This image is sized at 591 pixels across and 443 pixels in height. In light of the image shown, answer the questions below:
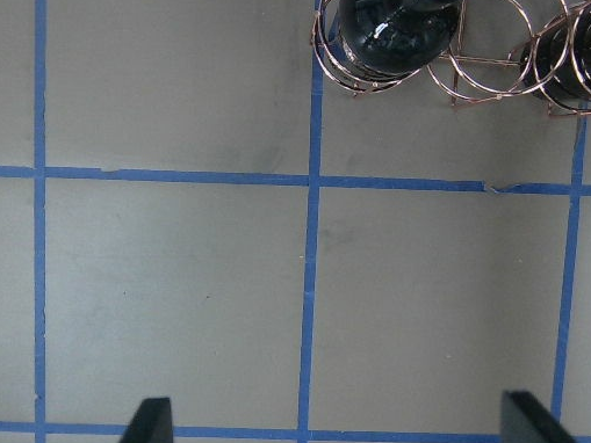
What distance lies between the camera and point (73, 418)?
1.660 ft

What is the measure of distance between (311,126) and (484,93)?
0.157m

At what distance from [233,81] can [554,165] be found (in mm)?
297

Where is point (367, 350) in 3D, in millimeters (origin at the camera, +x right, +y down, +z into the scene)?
(67, 120, 501)

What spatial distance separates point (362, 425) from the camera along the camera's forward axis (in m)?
0.510

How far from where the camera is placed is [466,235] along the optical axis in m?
0.488

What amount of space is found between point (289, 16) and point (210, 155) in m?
0.140

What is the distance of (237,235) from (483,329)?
24.3 centimetres

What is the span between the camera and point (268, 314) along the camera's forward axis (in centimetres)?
49.6

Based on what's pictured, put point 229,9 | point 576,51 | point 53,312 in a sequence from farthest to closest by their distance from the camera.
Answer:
point 53,312, point 229,9, point 576,51

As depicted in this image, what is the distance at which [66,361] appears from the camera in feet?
1.637

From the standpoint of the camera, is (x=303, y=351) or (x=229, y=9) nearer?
(x=229, y=9)

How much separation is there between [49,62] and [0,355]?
0.889 ft

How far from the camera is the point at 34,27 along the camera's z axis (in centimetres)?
46.1

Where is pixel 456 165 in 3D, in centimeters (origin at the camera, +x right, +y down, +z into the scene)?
(14.5, -5.1, 48.0)

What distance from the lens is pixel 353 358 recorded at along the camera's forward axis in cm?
50.2

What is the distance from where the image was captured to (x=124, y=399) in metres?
0.504

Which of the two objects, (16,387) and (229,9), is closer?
(229,9)

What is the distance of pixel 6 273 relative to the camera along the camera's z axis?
0.488 m

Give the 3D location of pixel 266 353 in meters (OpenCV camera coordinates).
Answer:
(-0.027, 0.122, 0.500)

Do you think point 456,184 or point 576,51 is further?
point 456,184

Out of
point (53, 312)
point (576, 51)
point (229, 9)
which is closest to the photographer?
point (576, 51)

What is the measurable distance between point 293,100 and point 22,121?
239mm
